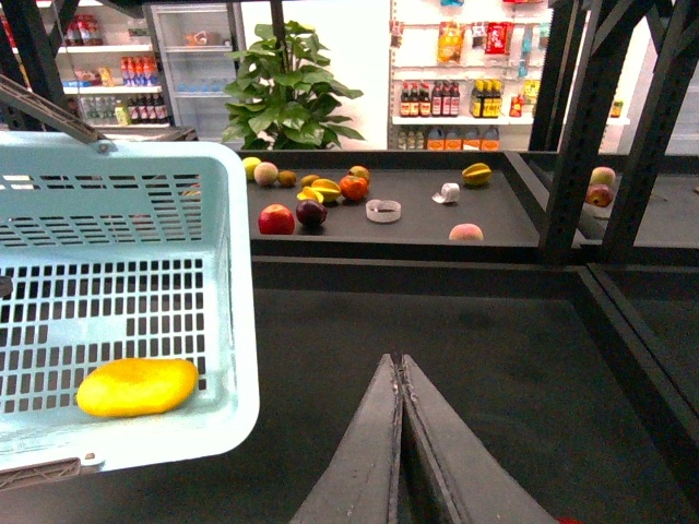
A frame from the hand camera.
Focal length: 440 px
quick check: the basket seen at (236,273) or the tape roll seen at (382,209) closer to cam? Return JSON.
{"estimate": "basket"}
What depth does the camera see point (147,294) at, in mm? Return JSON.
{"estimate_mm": 537}
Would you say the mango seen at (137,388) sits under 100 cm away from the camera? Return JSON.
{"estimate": true}
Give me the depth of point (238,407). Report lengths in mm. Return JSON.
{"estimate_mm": 355}
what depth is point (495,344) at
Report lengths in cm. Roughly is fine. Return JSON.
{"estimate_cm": 75}
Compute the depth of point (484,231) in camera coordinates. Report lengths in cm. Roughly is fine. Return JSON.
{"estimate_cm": 113}
